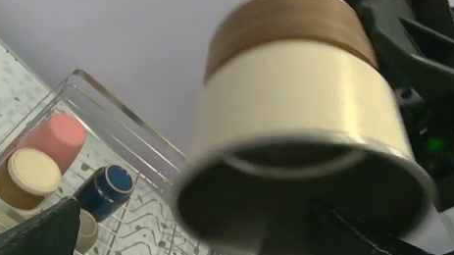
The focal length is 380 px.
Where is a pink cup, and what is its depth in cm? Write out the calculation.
Location: (58, 136)
Edge pixels: (35, 128), (80, 151)
Apparent span = sqrt((80 - 35)^2 + (151 - 128)^2) = 51 px
Physical span: about 6.3 cm
Depth = focal length * physical span / apparent span = 380 * 6.3 / 51 = 46.9 cm
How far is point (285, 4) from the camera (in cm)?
13.3
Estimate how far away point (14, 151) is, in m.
0.456
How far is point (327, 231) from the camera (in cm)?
12.1
